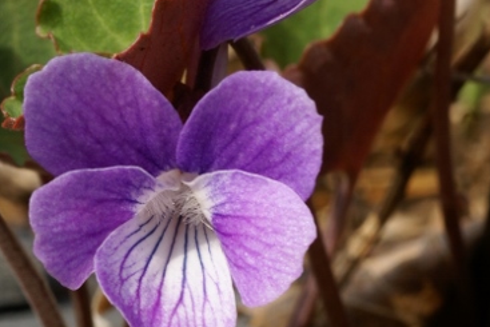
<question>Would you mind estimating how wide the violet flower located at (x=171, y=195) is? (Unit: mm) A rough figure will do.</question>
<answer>19</answer>
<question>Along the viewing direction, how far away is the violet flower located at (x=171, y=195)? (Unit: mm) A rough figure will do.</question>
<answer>120</answer>
